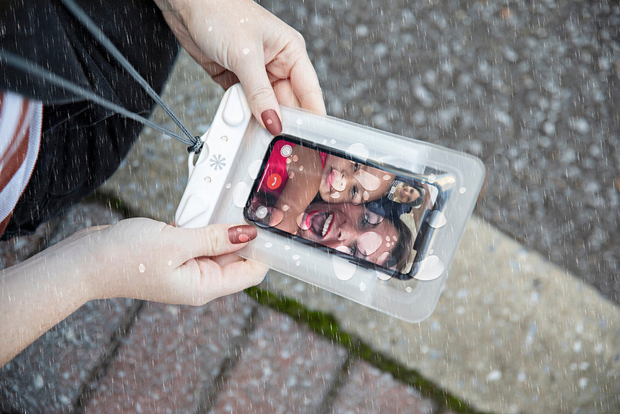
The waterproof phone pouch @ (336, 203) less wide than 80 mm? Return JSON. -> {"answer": false}
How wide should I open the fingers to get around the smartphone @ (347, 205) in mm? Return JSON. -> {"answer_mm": 79}
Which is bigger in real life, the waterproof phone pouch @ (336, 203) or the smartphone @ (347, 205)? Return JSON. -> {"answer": "waterproof phone pouch"}
